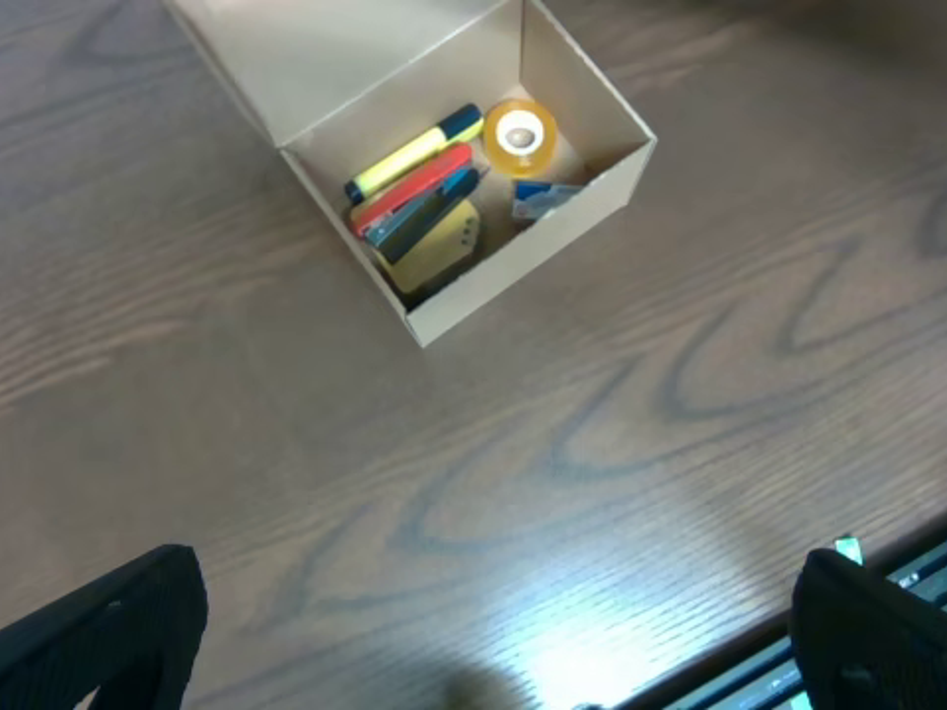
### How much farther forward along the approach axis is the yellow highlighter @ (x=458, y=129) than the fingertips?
42.7 centimeters or so.

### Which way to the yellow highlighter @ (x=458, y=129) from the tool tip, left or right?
Left, that's it.

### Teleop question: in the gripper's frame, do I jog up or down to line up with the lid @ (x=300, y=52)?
In gripper coordinates, the vertical direction toward the lid @ (x=300, y=52) is up.

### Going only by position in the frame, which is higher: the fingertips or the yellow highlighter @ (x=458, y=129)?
The yellow highlighter @ (x=458, y=129) is higher in the frame.

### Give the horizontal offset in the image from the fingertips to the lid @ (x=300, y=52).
Roughly 12.4 centimeters to the left for the lid @ (x=300, y=52).

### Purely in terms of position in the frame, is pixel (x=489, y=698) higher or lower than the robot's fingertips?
Pixel (x=489, y=698) is lower in the frame.

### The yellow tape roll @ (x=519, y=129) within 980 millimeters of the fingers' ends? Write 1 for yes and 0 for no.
1

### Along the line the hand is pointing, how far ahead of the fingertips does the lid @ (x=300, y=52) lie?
Approximately 38.7 centimeters.

